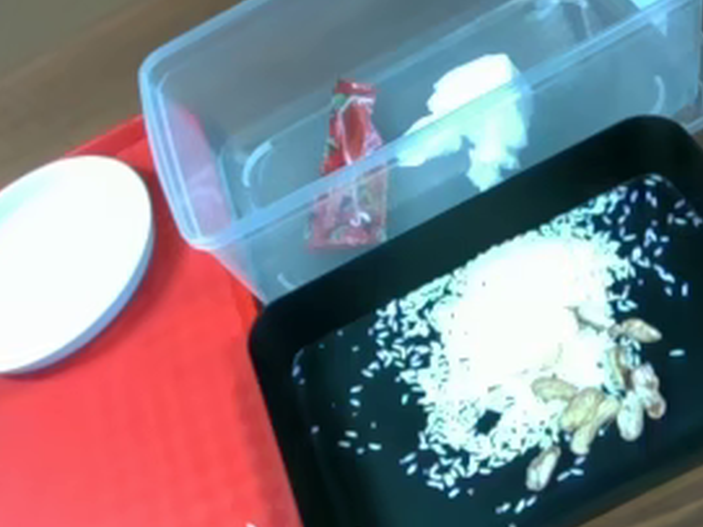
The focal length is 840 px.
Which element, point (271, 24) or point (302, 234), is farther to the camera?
point (271, 24)

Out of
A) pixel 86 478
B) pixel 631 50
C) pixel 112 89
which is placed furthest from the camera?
pixel 112 89

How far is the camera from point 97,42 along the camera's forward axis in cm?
77.9

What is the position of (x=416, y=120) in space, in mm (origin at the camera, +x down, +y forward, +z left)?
(-96, 564, -44)

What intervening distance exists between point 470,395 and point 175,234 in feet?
0.840

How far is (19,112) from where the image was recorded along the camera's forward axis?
76.2 centimetres

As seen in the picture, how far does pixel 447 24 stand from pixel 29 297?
355mm

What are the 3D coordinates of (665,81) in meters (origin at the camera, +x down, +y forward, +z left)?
(-0.103, 0.468, -0.178)

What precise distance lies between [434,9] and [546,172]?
17.4 cm

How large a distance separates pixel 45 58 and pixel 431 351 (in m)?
0.523

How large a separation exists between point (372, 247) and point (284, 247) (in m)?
0.056

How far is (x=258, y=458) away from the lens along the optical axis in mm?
474

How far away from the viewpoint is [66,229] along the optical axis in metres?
0.639

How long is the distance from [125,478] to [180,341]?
0.299 ft

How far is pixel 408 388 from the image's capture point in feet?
1.516

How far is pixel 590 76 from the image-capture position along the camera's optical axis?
44.3cm

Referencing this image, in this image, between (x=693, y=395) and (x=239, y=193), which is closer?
(x=693, y=395)

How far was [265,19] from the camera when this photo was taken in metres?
0.547

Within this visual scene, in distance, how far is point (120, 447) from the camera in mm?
512

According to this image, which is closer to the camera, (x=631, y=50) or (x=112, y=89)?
(x=631, y=50)

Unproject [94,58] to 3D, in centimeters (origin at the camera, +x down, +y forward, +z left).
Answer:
(-18.4, 76.7, 23.0)

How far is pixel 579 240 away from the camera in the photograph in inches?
18.62

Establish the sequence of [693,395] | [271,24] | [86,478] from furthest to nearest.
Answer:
[271,24] → [86,478] → [693,395]
